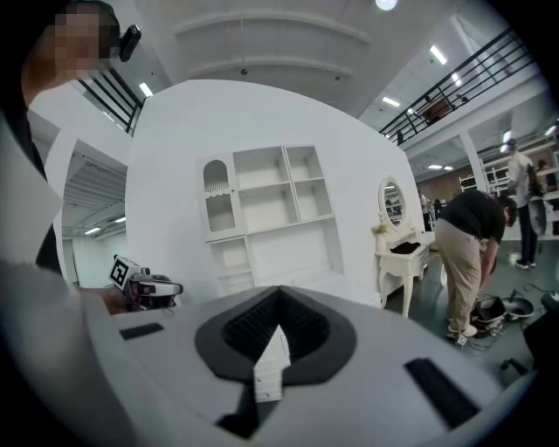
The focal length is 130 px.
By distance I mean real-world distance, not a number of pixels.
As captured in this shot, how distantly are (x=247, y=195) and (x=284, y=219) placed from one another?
0.387m

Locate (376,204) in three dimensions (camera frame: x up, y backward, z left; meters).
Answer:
(0.211, -1.348, -1.163)

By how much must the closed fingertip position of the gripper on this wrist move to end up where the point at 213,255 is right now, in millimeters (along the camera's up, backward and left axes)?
(-183, -771, 461)

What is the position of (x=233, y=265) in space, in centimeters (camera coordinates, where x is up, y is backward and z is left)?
(-38.5, -110.5, 39.9)

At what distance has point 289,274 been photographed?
115.3cm

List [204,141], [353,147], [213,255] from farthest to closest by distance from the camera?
[353,147]
[204,141]
[213,255]

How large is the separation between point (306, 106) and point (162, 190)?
74.53 inches

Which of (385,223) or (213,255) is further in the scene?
(385,223)

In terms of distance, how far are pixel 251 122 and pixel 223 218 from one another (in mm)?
1079

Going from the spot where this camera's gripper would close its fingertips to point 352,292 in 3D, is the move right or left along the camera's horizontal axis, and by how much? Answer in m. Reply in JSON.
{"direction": "right", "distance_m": 0.485}

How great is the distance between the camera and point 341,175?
1299mm

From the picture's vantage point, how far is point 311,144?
1.007m

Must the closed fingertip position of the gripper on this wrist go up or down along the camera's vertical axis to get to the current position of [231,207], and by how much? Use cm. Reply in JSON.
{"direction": "up", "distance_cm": 15.9}

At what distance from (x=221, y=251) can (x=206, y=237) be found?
0.916 ft

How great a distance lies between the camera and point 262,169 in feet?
3.885

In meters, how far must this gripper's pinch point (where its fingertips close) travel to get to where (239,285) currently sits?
1.158

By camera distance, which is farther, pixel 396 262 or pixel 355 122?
pixel 355 122

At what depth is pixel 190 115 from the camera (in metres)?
1.091

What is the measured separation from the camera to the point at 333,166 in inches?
50.79

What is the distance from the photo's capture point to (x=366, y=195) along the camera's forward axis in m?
1.332

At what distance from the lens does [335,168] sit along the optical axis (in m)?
1.293

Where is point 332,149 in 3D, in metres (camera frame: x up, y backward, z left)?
(0.813, -1.304, -0.598)

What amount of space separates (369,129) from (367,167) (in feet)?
2.297

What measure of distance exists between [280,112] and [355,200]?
130.5 cm

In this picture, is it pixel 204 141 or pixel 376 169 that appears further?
pixel 376 169

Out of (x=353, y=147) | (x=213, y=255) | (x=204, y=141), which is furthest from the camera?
(x=353, y=147)

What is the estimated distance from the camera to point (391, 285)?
51.47 inches
